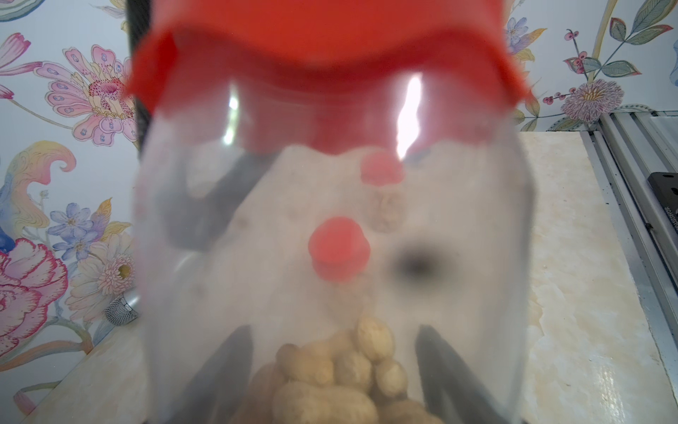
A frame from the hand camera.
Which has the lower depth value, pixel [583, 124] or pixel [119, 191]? The closer one is pixel [119, 191].
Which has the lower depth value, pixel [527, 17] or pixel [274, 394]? The closer one is pixel [274, 394].
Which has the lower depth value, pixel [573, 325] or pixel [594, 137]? The closer one is pixel [573, 325].
